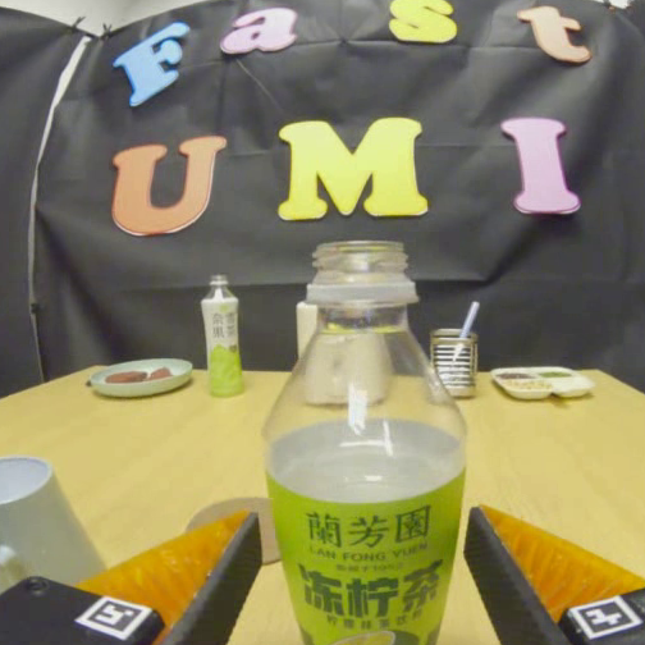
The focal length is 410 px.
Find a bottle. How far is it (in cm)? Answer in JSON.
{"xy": [365, 425], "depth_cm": 11.6}
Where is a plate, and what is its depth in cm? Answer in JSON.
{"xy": [120, 390], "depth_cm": 59.8}
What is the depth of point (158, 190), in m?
0.834
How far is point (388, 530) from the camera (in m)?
0.108
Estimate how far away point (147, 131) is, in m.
0.814
